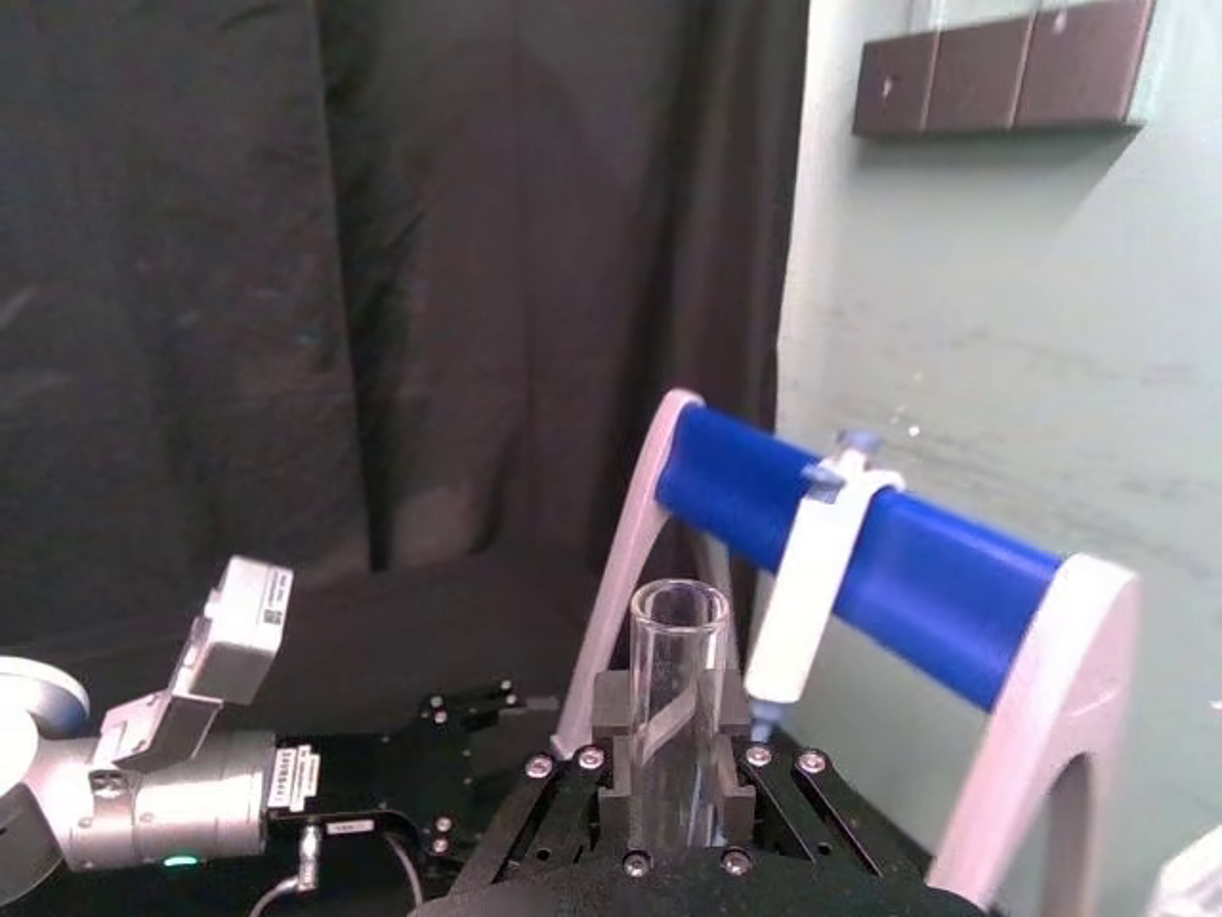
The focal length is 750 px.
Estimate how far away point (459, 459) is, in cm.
82.1
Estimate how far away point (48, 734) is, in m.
0.350
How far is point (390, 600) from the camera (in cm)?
76.6
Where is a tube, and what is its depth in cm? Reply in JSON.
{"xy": [680, 616], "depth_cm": 14.4}
